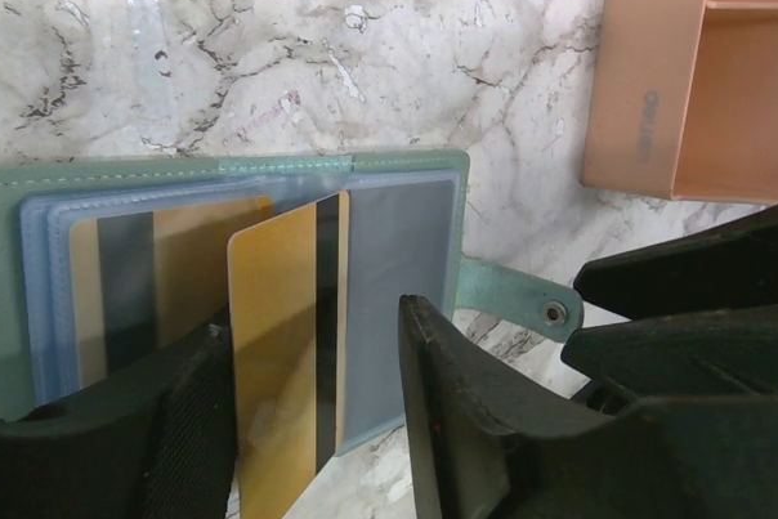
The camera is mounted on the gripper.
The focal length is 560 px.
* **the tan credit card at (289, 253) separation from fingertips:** 2.0 centimetres
